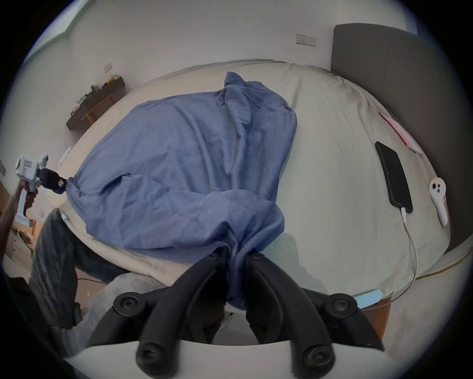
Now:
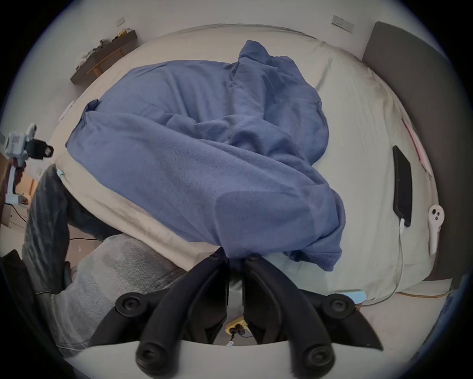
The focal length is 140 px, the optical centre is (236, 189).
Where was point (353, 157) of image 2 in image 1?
[336, 168]
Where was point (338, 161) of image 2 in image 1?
[321, 176]
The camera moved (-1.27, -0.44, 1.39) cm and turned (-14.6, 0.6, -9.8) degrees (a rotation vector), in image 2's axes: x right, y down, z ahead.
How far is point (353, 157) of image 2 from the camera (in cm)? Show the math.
Match in image 1: (336, 168)
Lens distortion: too large to triangulate
Depth ~ 15.0 cm
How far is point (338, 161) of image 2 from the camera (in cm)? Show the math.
Match in image 1: (321, 176)
Lens distortion: too large to triangulate
Depth ~ 14.8 cm
